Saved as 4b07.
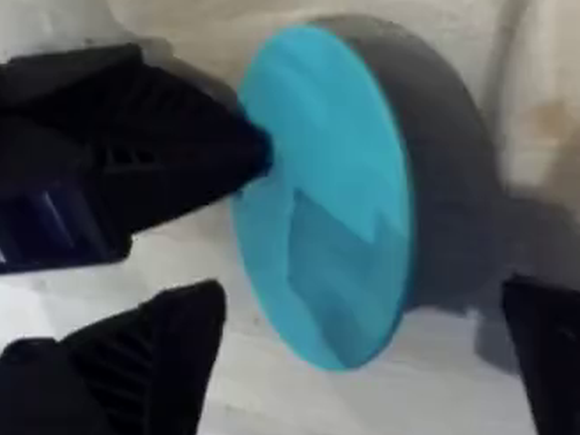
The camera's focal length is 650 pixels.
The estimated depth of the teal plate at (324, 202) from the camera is 21.7 centimeters.
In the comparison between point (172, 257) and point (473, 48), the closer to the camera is point (473, 48).
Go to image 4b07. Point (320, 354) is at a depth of 22.5 centimeters.
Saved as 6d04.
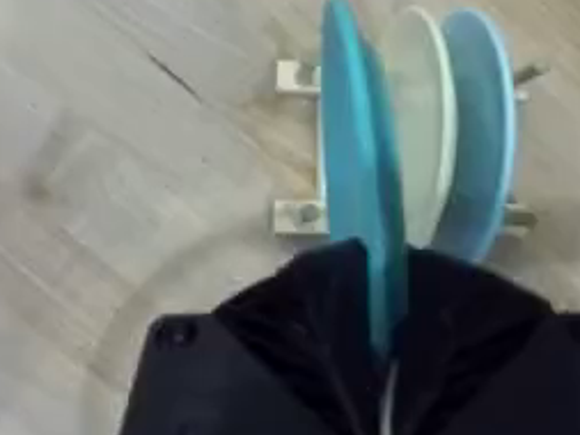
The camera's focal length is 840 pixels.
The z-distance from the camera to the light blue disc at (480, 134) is 32.6 centimeters.
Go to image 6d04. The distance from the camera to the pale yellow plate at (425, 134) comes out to 33.1 centimeters.
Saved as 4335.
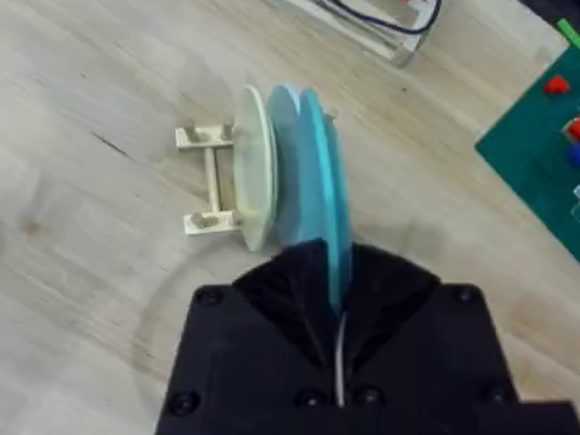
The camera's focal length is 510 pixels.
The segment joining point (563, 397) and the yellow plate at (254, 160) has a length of 35.6 centimeters.
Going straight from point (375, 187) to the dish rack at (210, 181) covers 13.9 centimeters.
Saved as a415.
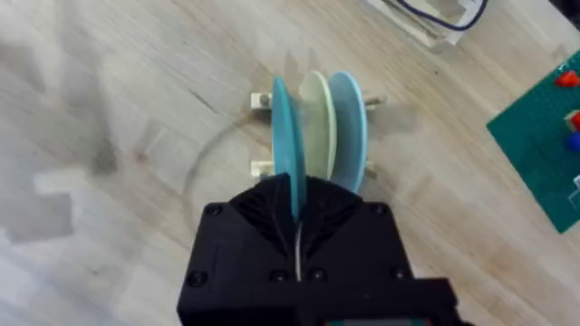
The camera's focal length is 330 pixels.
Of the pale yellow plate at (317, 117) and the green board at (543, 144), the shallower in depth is the pale yellow plate.
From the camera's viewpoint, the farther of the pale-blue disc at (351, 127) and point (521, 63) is point (521, 63).
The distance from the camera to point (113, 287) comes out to 34.9 centimeters.
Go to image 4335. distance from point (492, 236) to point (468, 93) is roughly 13.2 centimeters
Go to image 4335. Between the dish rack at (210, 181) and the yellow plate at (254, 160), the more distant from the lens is the dish rack.
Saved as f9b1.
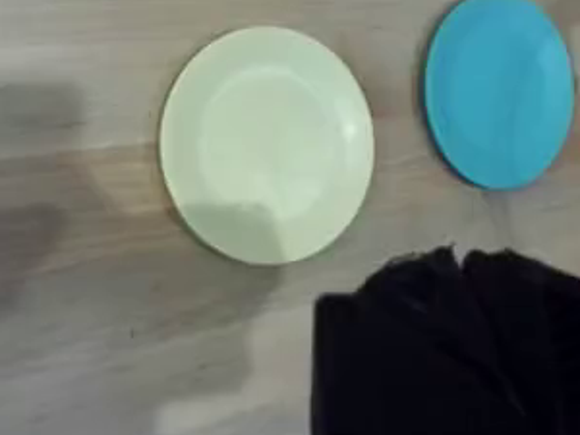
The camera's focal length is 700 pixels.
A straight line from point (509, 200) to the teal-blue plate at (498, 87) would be 6.8 centimeters long.
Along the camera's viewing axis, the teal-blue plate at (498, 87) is 41.2 centimeters out.
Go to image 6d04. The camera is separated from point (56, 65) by 41.5 centimeters.
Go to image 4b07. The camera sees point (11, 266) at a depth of 22.1 centimeters.
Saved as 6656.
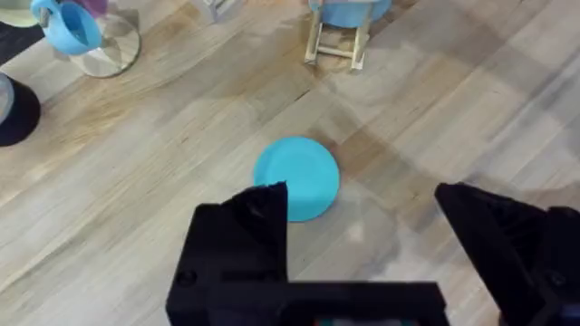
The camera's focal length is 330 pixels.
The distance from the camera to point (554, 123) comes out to 47.5 centimeters.
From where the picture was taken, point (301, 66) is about 48.6 centimeters away.
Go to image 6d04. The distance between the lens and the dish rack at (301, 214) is 40.4 centimeters.
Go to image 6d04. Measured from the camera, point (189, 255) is 41.7 centimeters away.
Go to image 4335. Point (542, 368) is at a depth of 45.0 centimeters.
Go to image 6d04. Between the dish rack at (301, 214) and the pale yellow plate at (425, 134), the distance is 9.3 centimeters.
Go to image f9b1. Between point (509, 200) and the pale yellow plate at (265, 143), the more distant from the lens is point (509, 200).
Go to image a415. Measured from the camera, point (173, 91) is 33.4 centimeters away.
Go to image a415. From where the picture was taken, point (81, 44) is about 32.2 centimeters away.
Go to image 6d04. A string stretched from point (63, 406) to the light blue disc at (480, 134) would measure 23.6 centimeters.
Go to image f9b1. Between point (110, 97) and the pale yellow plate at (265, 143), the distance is 7.7 centimeters.
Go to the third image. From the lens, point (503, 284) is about 44.9 centimeters away.
